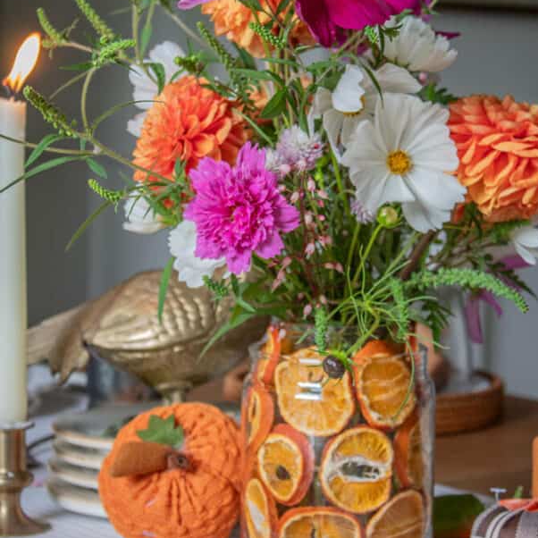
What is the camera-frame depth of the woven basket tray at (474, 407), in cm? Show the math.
Edge pixels: (435, 404), (504, 404)
True span across the view ~ 7.1 cm
Span in the image = 504 - 435 = 69 px
Focal length ~ 1230 px
Depth = focal length * true span / span in the image = 1230 * 7.1 / 69 = 126.6 cm
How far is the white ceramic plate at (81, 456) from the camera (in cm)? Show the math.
Edge pixels: (52, 453), (107, 454)
True span across the view ~ 4.3 cm
Span in the image = sqrt((107 - 52)**2 + (454 - 453)**2) = 55 px
Depth = focal length * true span / span in the image = 1230 * 4.3 / 55 = 96.2 cm
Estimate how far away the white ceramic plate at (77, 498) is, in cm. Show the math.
Edge pixels: (50, 479), (105, 518)
True span across the view ~ 5.3 cm
Span in the image = sqrt((105 - 50)**2 + (518 - 479)**2) = 67 px
Depth = focal length * true span / span in the image = 1230 * 5.3 / 67 = 97.3 cm
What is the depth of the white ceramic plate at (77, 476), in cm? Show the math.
Edge pixels: (48, 468), (97, 479)
True span across the view ~ 3.9 cm
Span in the image = sqrt((97 - 48)**2 + (479 - 468)**2) = 50 px
Depth = focal length * true span / span in the image = 1230 * 3.9 / 50 = 95.9 cm
